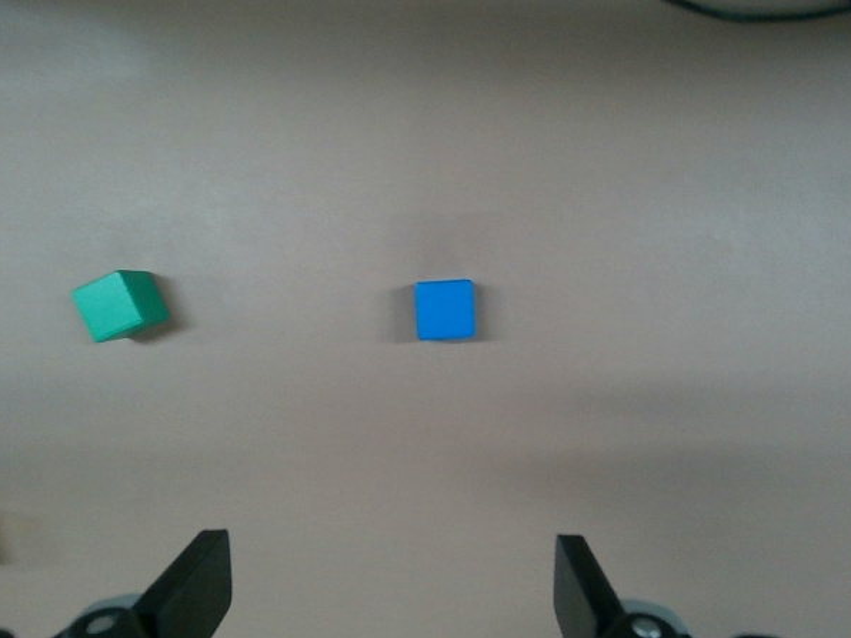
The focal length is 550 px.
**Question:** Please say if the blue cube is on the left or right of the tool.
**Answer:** right

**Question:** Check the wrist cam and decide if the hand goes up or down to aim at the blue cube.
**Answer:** up

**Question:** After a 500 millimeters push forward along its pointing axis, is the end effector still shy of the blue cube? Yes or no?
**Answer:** no

